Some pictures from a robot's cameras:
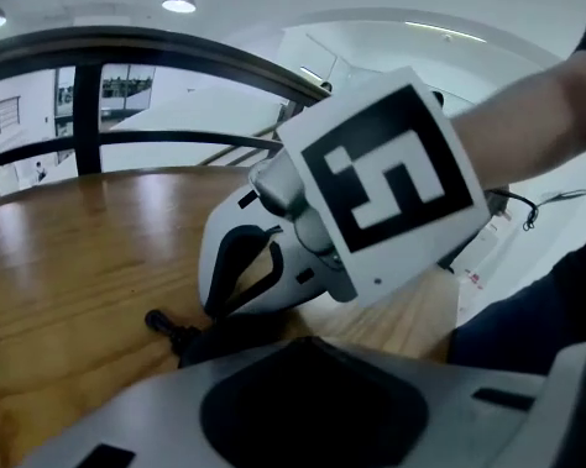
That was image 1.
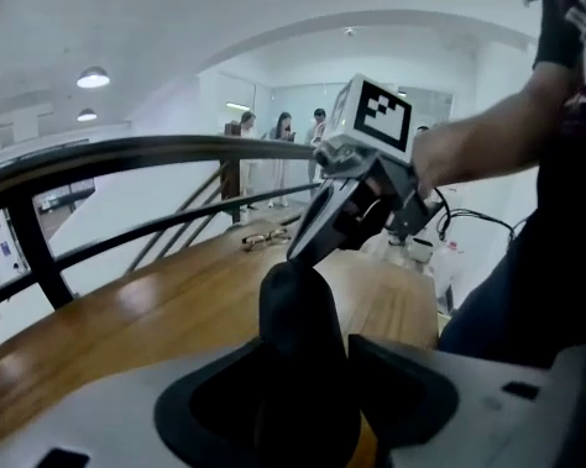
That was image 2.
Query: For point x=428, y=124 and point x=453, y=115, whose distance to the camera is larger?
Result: point x=428, y=124
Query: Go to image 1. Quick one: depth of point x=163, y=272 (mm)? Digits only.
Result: 168
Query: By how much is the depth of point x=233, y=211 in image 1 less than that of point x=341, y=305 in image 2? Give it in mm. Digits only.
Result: 186
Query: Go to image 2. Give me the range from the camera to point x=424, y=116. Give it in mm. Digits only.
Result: 2387
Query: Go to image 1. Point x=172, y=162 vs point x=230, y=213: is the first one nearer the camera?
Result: No
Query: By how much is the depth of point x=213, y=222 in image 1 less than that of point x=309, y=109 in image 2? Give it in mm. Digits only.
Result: 3122
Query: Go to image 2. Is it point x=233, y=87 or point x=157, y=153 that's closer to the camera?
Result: point x=157, y=153
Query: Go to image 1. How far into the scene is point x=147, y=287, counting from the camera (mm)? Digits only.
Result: 149
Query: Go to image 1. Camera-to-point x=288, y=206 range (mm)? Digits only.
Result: 100
